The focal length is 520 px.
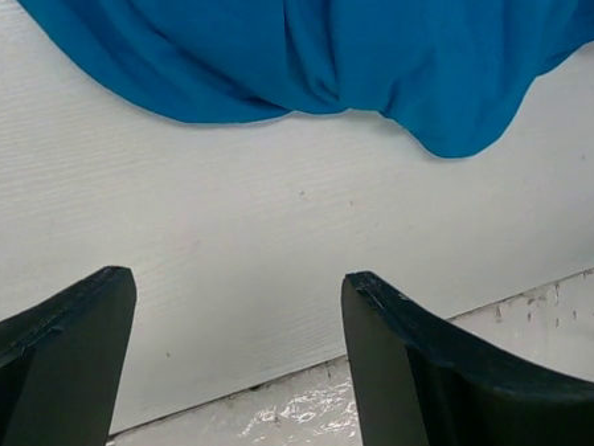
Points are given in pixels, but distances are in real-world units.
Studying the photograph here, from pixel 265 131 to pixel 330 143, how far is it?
0.043m

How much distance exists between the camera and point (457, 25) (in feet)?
0.895

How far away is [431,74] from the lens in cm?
28.2

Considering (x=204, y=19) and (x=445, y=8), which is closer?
(x=204, y=19)

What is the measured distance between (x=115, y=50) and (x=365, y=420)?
211mm

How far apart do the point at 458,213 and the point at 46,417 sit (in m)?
0.330

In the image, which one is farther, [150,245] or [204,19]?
[150,245]

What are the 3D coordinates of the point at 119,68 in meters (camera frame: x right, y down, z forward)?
(-0.089, -0.078, 0.253)

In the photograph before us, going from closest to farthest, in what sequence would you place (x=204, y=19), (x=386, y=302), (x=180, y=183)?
(x=386, y=302), (x=204, y=19), (x=180, y=183)

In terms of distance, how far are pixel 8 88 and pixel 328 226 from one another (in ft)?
0.665

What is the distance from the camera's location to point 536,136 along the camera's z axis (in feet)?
1.259

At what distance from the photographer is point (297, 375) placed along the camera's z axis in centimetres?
35.6

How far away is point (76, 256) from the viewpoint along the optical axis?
0.938ft

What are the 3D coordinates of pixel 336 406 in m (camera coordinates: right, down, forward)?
(0.028, 0.131, 0.373)

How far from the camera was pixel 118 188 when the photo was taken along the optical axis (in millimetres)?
286

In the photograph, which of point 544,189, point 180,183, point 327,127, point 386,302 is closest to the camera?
point 386,302

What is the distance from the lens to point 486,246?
389 mm

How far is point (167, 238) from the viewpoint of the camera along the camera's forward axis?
0.303m

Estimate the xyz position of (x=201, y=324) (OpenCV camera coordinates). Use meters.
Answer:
(-0.060, 0.064, 0.322)

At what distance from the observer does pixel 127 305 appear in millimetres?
141

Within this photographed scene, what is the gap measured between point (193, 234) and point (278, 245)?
0.180 feet

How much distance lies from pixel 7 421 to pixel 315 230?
27.0 cm

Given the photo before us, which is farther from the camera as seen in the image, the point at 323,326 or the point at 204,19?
the point at 323,326
